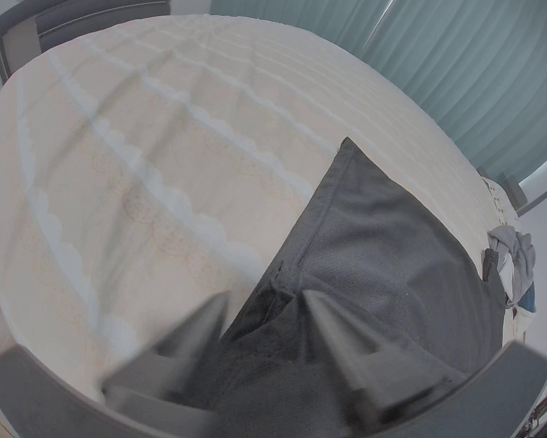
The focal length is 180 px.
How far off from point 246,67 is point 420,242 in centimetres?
32.8

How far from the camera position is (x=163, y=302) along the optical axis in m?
0.080

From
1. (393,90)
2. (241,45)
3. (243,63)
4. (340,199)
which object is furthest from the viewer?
(393,90)

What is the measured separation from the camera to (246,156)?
141 millimetres

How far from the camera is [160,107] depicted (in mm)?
132

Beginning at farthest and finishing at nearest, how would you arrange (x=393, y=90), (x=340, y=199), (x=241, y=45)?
(x=393, y=90)
(x=241, y=45)
(x=340, y=199)

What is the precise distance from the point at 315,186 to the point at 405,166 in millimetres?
200

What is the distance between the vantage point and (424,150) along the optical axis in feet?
1.075

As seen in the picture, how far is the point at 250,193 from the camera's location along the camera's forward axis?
0.418ft

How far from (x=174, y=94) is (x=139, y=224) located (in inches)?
5.70

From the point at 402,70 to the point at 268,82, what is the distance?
140.8 cm

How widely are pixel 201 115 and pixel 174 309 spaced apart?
159mm

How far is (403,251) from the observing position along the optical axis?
14.8 cm

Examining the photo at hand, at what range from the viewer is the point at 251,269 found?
0.105 m

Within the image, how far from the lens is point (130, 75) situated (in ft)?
0.442

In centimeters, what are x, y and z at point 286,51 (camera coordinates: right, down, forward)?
(3.6, -39.3, 31.9)

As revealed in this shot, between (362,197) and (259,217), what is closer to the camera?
(259,217)

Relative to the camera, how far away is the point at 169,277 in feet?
0.285

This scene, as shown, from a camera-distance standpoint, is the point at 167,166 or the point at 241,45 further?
the point at 241,45

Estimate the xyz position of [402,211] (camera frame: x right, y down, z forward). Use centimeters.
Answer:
(14.0, -0.6, 17.1)

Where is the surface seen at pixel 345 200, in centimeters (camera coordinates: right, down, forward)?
(6.2, -1.5, 14.9)

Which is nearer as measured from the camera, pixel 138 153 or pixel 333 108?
pixel 138 153

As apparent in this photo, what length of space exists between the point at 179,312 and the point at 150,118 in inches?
6.16
